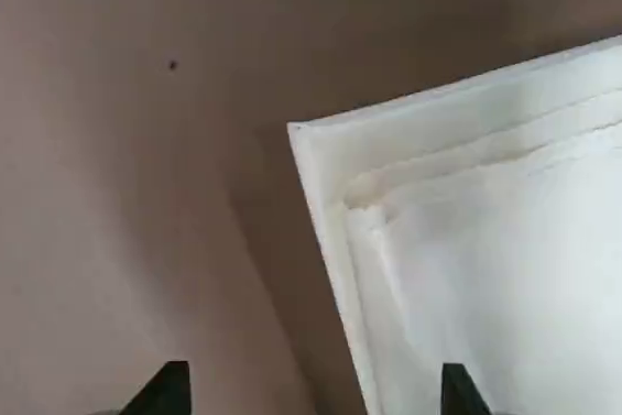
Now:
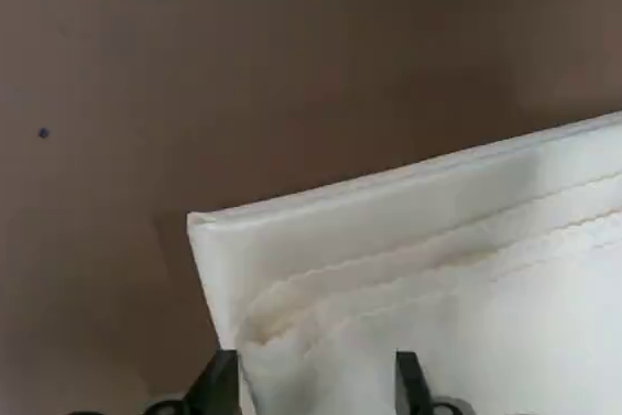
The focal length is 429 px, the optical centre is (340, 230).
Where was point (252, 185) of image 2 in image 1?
[334, 101]
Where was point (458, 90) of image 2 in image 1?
[502, 12]
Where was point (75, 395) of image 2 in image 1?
[204, 274]
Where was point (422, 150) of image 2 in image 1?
[471, 66]
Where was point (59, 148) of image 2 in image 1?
[185, 76]
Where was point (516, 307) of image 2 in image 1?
[550, 198]
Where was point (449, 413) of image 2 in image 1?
on the gripper
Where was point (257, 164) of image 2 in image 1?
[337, 83]
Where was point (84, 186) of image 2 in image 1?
[204, 107]
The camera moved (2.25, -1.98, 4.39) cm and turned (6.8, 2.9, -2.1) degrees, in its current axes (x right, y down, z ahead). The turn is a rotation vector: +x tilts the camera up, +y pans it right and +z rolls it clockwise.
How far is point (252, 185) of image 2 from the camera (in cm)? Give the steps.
Same point in image 1: (334, 101)
Lens distortion: small
Without the rotation = (334, 101) rotated by (-6.8, -2.9, 2.1) degrees = (316, 154)
Disparity in x = 316 - 252 = 64 px
Pixels from centre = 316 - 340 = -24 px
Depth = (focal length * move right - pixels from centre * move ahead) / disparity = (429 * 2.25 - (-24) * 4.39) / 64 = (965.25 - (-105.36)) / 64 = 1070.61 / 64 = 16.7 cm
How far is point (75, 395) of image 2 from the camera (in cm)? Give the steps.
Same point in image 1: (204, 274)
Lens distortion: small
Without the rotation = (204, 274) rotated by (-6.8, -2.9, 2.1) degrees = (174, 322)
Disparity in x = 174 - 75 = 99 px
Pixels from centre = 174 - 340 = -166 px
Depth = (focal length * move right - pixels from centre * move ahead) / disparity = (429 * 2.25 - (-166) * 4.39) / 99 = (965.25 - (-728.74)) / 99 = 1693.99 / 99 = 17.1 cm
